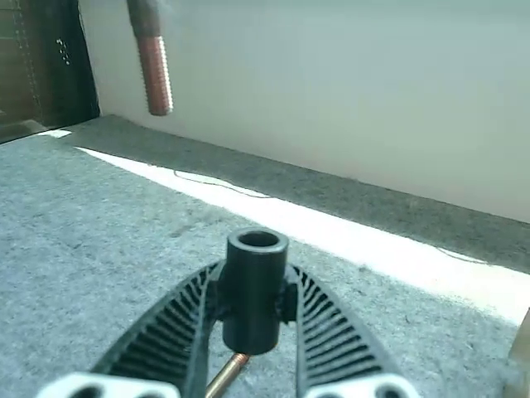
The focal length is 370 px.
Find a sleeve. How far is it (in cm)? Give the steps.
Position in the image: (257, 265)
Edges: (243, 353), (257, 227)
Size in pixels = sqrt((257 - 243)^2 + (353 - 227)^2) = 127 px
Actual size: about 4.0 cm
Depth = focal length * actual size / size in pixels = 370 * 4.0 / 127 = 11.7 cm
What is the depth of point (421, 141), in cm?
44.3
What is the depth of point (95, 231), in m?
0.390
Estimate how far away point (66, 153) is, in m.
0.571
